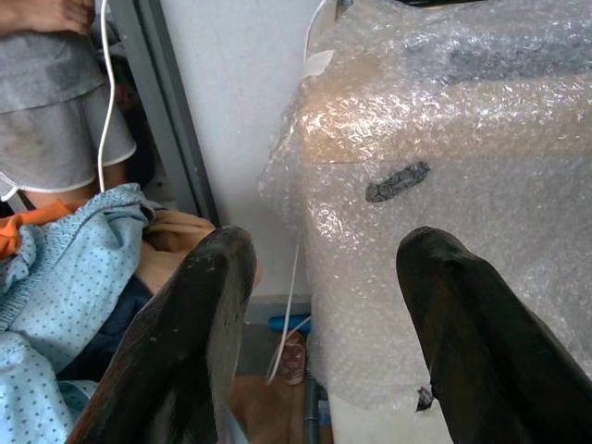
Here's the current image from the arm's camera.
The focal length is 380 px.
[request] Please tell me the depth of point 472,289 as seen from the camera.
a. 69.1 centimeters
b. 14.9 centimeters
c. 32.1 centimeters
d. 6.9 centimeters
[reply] d
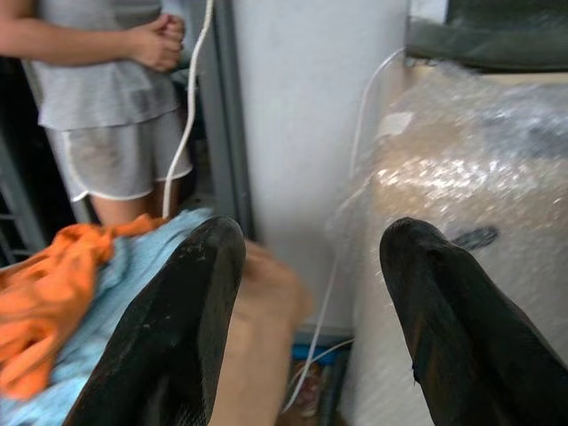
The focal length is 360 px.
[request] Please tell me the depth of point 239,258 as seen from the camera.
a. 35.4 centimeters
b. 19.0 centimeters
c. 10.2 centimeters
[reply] c
